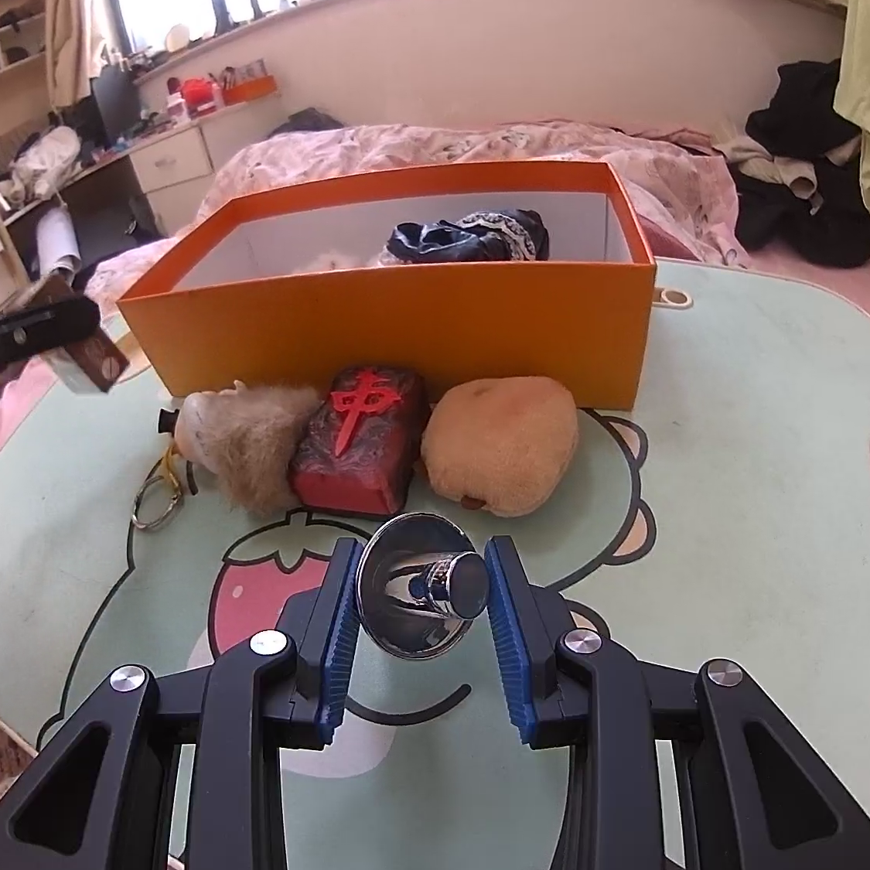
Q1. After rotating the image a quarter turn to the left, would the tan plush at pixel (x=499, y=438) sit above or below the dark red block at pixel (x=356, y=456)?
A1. Above.

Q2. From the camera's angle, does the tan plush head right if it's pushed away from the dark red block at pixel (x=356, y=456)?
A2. Yes.

